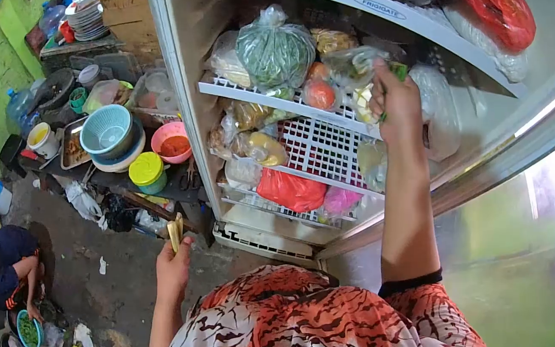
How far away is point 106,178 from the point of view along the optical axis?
80.4 centimetres

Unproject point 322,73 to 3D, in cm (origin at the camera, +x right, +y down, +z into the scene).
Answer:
(7.7, -16.9, 41.4)

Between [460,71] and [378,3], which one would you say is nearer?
[378,3]

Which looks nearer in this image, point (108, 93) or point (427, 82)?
point (427, 82)

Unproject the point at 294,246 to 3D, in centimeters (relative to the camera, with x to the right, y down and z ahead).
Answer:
(8.1, 33.0, 116.1)

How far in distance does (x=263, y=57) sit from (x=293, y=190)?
1.408 feet

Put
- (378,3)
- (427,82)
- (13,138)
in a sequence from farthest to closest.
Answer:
(13,138)
(427,82)
(378,3)

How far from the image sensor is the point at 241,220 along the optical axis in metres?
1.14

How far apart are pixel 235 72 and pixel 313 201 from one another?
0.46 metres

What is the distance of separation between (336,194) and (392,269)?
41.0 centimetres

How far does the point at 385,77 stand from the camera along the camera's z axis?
1.074ft

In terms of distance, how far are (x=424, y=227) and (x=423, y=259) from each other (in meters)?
0.05

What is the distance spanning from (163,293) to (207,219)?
2.920 ft

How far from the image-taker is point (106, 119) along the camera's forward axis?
2.466ft

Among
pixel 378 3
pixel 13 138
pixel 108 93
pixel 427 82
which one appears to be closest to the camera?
pixel 378 3

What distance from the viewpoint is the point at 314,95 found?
15.53 inches

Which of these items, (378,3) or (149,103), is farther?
(149,103)

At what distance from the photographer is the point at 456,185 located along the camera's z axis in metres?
0.36

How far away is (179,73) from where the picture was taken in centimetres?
35.7

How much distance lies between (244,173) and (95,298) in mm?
1248

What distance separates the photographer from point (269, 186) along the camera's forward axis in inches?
28.87

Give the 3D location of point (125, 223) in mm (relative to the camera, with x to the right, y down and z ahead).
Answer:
(-741, 234, 1102)

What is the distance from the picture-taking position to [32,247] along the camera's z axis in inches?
42.44
